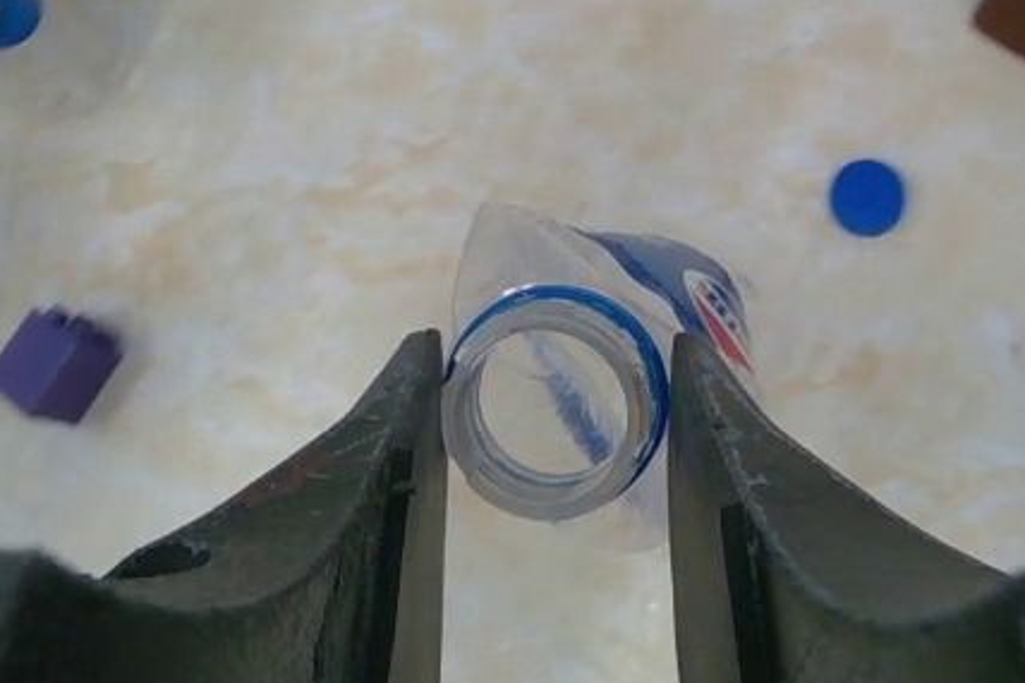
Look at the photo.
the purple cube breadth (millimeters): 42
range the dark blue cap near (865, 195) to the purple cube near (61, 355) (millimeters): 346
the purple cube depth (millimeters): 442
